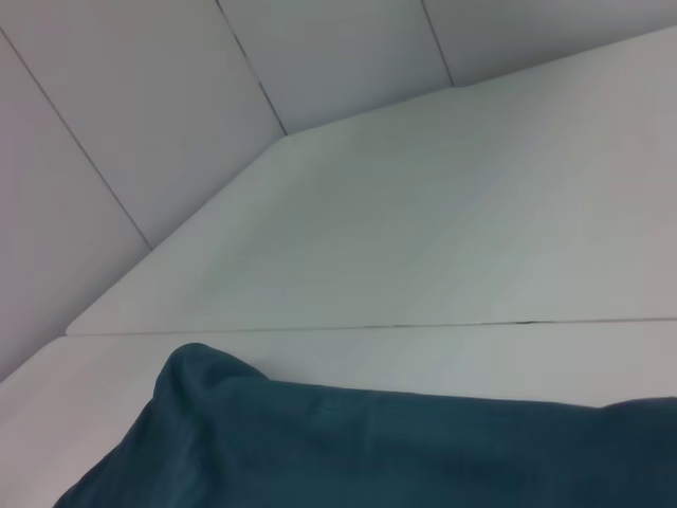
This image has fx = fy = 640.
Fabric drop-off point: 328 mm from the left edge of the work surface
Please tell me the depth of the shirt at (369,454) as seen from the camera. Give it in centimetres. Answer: About 38.7 cm from the camera.
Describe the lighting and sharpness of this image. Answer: The lighting is soft and rather dim, and the image looks slightly soft.
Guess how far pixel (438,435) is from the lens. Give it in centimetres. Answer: Somewhere near 36.6 cm.
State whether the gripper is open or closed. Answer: Can't tell, no gripper visible
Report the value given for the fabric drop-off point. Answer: 328 mm
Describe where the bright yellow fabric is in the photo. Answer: The fabric is dark teal, not bright yellow, and it lies along the bottom of the photo.
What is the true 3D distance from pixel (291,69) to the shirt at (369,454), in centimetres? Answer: Looks like 91.7 cm.
